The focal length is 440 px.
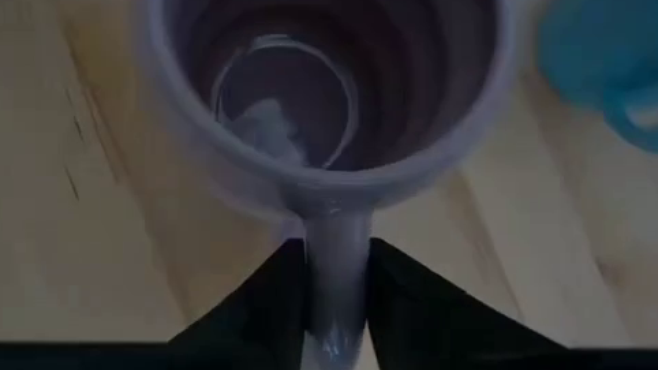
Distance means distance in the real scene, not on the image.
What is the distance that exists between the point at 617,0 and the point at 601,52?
0.070ft

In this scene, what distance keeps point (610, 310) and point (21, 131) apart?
280 mm

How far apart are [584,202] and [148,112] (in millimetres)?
211

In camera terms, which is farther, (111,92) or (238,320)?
(111,92)

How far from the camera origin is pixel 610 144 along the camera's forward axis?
232 mm

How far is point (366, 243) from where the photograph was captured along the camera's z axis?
10.1 cm

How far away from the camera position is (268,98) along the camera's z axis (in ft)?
0.473

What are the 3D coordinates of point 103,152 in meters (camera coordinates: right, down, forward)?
(-0.092, -0.013, 0.173)

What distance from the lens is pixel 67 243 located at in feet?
0.550

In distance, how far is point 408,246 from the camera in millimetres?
202

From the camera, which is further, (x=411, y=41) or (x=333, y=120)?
(x=333, y=120)

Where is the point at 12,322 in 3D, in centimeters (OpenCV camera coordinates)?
(-12.2, 5.3, 16.1)

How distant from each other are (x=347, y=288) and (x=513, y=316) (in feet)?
0.489

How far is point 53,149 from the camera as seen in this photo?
169mm

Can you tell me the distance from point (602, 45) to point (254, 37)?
141 millimetres

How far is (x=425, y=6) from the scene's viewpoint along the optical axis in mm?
116

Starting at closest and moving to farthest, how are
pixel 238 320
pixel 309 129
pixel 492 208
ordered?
pixel 238 320, pixel 309 129, pixel 492 208

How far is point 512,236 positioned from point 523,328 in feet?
0.522

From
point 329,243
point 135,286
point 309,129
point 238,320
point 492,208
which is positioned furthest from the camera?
point 492,208

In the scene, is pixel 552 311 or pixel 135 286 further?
pixel 552 311

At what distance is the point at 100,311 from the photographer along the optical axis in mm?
169

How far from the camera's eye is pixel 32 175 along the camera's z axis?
0.546ft

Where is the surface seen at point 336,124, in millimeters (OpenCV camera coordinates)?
(2, -20, 150)
